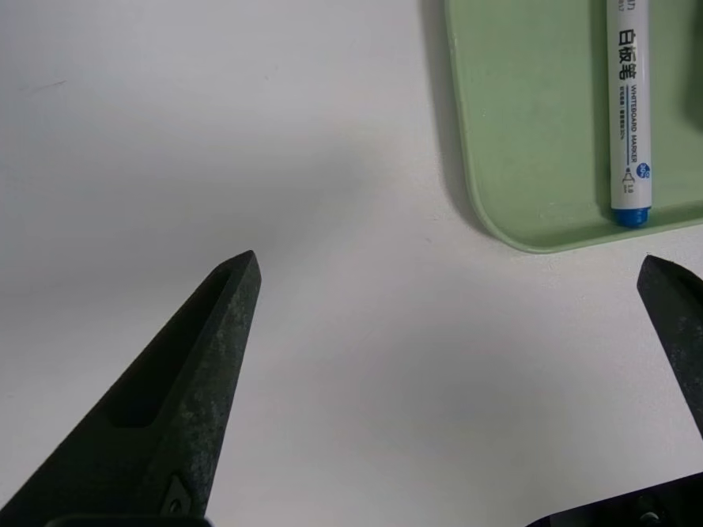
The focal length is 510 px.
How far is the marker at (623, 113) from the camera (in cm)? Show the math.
Real size ≈ 1.5 cm
Endpoints: (610, 114), (649, 113)
Apparent size = √((649 - 610)² + (114 - 113)²) = 39 px
Distance from the camera = focal length × real size / apparent size = 510 × 1.5 / 39 = 19.6 cm
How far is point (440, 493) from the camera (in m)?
0.248
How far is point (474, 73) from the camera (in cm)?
20.7
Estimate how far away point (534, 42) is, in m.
0.208
